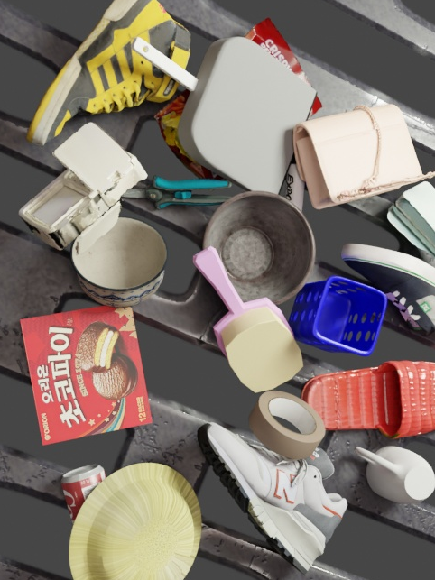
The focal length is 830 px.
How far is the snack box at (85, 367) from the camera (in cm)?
101.8
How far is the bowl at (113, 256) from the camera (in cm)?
100.5
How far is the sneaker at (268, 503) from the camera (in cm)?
106.0
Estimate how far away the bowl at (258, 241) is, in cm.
105.8
